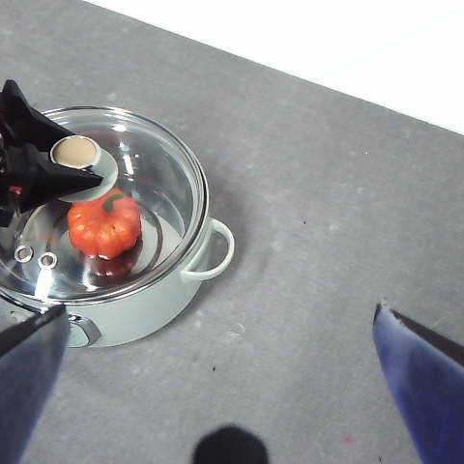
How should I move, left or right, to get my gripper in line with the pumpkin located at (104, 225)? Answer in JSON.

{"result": "left"}

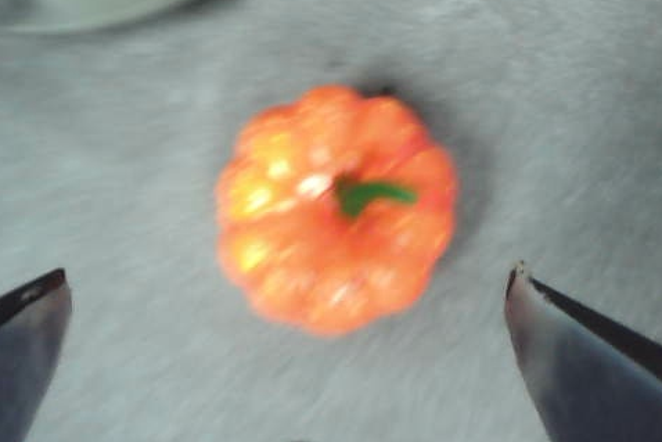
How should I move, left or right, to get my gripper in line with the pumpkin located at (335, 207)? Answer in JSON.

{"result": "right"}

